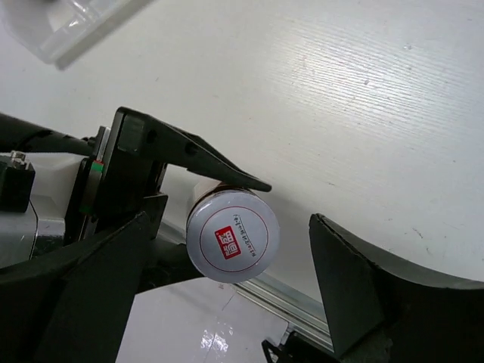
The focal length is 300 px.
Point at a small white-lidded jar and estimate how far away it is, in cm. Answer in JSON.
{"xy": [232, 227], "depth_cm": 18.9}
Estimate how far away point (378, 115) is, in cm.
34.8
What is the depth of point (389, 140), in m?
0.347
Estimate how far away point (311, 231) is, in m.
0.146
